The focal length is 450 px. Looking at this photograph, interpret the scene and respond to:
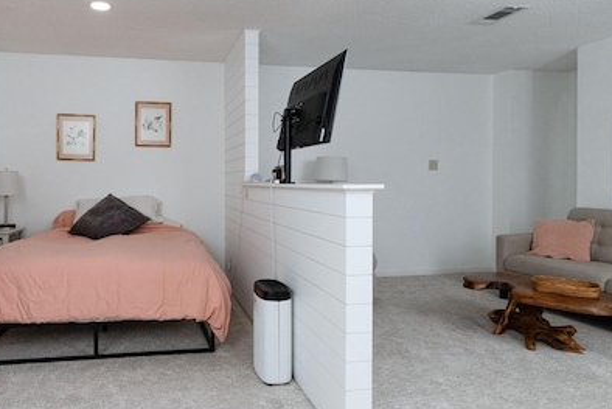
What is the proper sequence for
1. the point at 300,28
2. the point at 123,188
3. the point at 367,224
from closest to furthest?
the point at 367,224 < the point at 300,28 < the point at 123,188

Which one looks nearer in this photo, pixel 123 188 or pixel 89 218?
pixel 89 218

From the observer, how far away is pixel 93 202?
4066 millimetres

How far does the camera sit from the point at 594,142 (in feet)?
15.4

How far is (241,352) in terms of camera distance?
112 inches

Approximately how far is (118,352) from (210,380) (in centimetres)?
71

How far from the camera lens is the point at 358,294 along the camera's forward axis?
1.86m

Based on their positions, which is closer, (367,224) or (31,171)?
(367,224)

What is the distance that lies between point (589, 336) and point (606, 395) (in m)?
1.13

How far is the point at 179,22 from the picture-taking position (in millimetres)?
3371

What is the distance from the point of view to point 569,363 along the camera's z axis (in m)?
3.02

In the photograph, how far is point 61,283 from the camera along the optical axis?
93.4 inches

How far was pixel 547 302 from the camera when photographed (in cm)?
317

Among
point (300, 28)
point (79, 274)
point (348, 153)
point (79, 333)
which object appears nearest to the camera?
point (79, 274)

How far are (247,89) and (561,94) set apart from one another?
4047 mm

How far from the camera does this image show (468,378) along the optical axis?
2.66m

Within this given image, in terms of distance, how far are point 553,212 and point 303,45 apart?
12.1ft

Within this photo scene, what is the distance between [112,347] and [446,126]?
455 centimetres

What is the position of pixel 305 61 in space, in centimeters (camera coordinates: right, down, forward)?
(-4, -152, 483)

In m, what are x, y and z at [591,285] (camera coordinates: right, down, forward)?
(1.71, 0.49, 3.13)

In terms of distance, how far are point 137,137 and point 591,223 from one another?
4227 mm

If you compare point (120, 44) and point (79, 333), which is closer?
point (79, 333)

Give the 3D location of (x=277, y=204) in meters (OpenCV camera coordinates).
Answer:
(-0.19, 0.00, 2.80)
